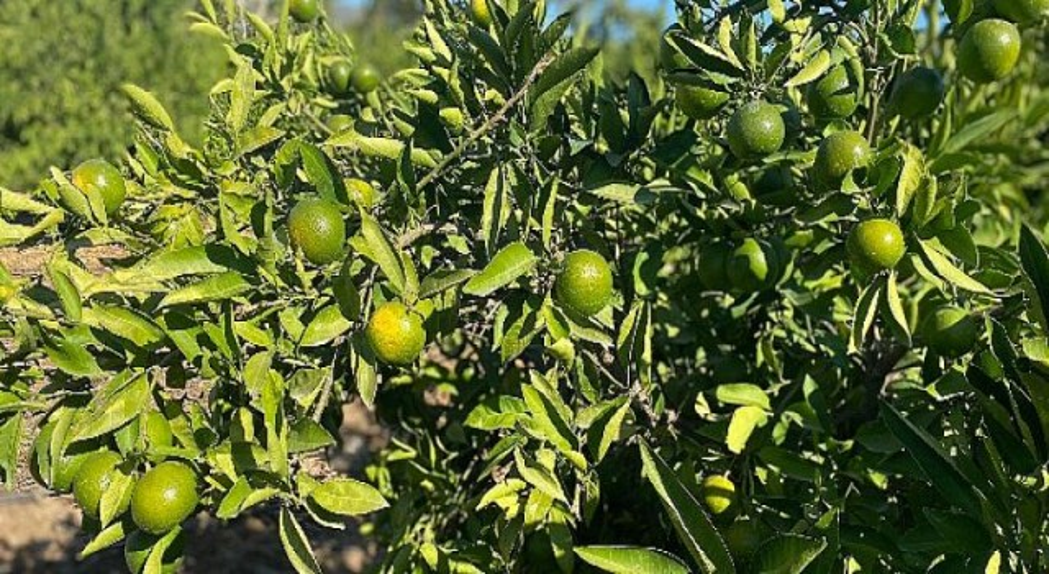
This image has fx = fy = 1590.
How far from the camera would you say the thin twig at pixel (487,123) is? -> 1.32 m
Depth estimate for the green leaf at pixel (182,263), please. -> 1.30 m
From the camera, how far is the tree leaf at pixel (933,461)? -> 1.22 m
camera to the yellow-green fruit at pixel (164,497) distance pls -> 1.26 m
